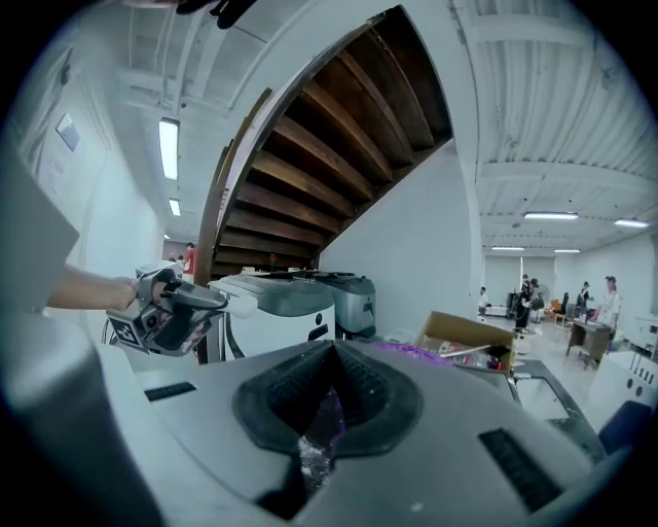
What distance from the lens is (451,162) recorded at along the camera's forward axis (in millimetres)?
1121

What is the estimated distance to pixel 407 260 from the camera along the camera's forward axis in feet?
4.502

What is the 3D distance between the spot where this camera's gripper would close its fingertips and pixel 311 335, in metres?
0.584

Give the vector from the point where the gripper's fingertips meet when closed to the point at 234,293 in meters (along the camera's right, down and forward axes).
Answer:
(-0.391, 0.068, 0.458)

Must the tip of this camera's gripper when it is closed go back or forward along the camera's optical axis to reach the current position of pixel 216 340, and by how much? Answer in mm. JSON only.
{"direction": "forward", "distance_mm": 504}

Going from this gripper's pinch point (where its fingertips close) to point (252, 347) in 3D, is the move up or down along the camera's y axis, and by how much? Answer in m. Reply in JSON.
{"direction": "down", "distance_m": 0.265}

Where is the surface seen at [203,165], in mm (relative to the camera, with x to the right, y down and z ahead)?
(-1952, -1489, 1687)

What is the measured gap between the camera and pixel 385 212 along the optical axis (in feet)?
5.008

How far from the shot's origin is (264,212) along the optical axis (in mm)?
1306

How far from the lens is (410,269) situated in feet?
4.425

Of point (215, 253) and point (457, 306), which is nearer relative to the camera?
point (457, 306)

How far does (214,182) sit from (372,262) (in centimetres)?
180.0

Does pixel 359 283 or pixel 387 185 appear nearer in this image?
pixel 359 283

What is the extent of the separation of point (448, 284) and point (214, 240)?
2167 millimetres

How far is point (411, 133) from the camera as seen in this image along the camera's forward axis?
3.432ft

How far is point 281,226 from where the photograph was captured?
152.5 cm

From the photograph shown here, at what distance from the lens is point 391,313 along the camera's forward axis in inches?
56.09

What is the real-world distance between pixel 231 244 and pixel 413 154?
201.5 cm

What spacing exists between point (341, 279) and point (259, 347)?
2.667ft

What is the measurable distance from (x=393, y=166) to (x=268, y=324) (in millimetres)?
1710

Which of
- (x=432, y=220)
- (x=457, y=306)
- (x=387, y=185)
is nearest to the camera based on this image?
(x=457, y=306)

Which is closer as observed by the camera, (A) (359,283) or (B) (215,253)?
(A) (359,283)

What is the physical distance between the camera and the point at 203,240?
1.188 meters

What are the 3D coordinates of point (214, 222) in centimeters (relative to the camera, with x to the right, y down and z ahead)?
(-113.7, -39.7, 125.1)

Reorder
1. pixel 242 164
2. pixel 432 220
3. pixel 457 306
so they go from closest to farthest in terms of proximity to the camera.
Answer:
pixel 242 164 → pixel 457 306 → pixel 432 220

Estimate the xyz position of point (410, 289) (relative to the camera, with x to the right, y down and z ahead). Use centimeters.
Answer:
(71.8, 23.6, 133.5)

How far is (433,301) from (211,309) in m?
1.493
